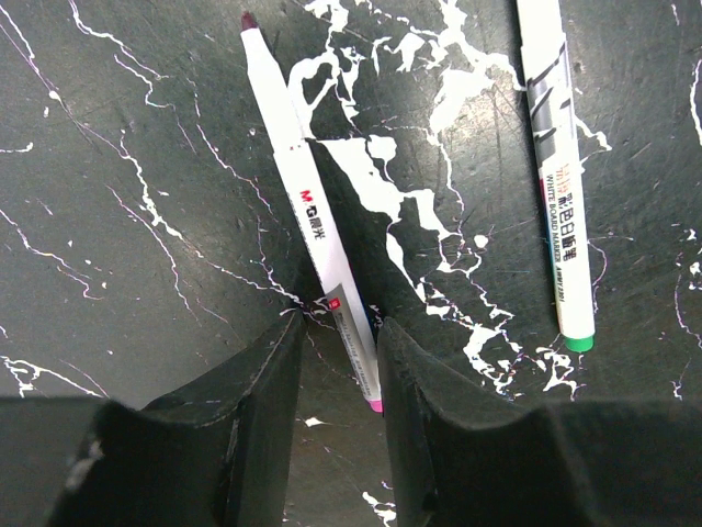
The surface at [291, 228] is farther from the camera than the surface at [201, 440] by 7.6cm.
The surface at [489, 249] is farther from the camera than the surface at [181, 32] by 3.0cm.
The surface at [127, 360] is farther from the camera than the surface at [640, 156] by 3.7cm.
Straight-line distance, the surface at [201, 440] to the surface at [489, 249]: 10.6cm.
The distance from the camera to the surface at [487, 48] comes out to 10.7cm.
